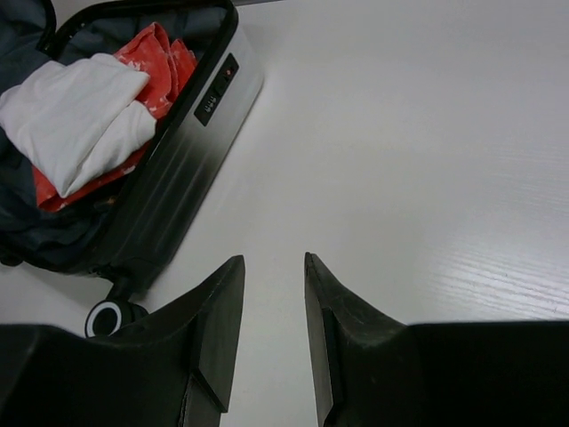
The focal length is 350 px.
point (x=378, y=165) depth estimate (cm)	39.0
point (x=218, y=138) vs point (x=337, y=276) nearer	point (x=337, y=276)
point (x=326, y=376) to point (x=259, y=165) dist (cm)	40.3
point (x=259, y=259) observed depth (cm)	40.0
